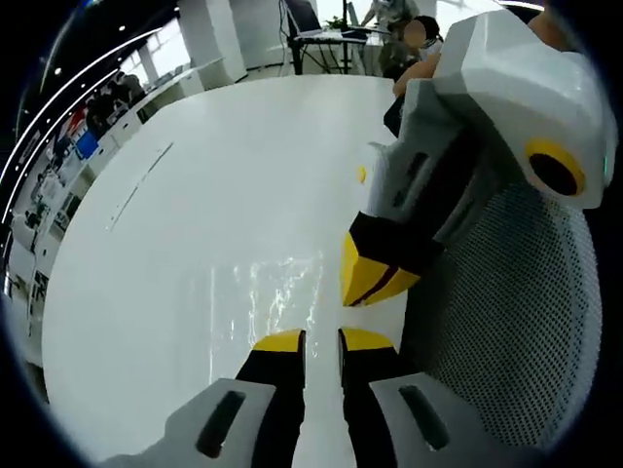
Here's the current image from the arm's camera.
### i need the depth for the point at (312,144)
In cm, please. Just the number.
48.4

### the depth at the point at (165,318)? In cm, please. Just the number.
26.5

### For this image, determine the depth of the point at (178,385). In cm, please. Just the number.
18.8

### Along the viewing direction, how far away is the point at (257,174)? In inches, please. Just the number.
18.1

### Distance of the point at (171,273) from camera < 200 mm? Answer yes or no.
no

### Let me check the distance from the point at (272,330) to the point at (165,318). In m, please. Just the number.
0.209

